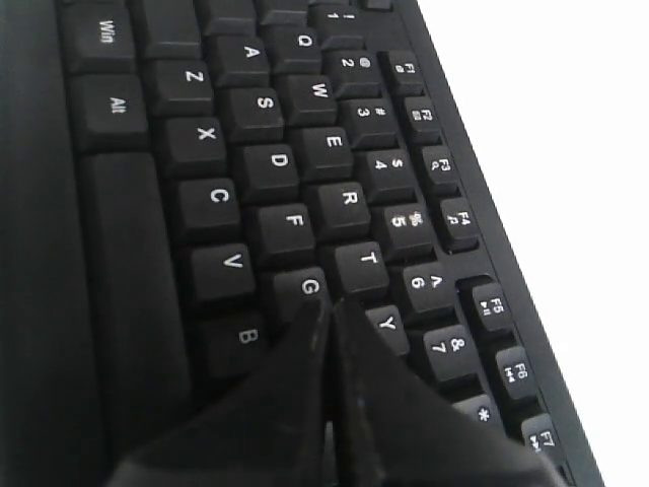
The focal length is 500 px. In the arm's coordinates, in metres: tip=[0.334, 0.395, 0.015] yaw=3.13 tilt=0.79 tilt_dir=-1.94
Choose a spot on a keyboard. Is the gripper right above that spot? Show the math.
Keyboard: at (219, 164)
Spot straight below the gripper: (323, 364)
Gap right in the picture ~ -0.030 m
Gap up in the picture ~ 0.051 m
Picture right, in the arm's axes = (cos(yaw), sin(yaw)) = (cos(3.13), sin(3.13)) = (-1.000, 0.012)
Picture up, in the arm's axes = (-sin(yaw), cos(yaw)) = (-0.012, -1.000)
Move = gap right * picture right + gap up * picture up = -0.030 * (-1.000, 0.012) + 0.051 * (-0.012, -1.000) = (0.029, -0.051) m
New position = tip + move = (0.334, 0.395) + (0.029, -0.051) = (0.363, 0.344) m
Length of the move = sqrt(0.029**2 + (-0.051)**2) = 0.059 m
Lined up (within 0.02 m)? 0.059 >= 0.02, so no
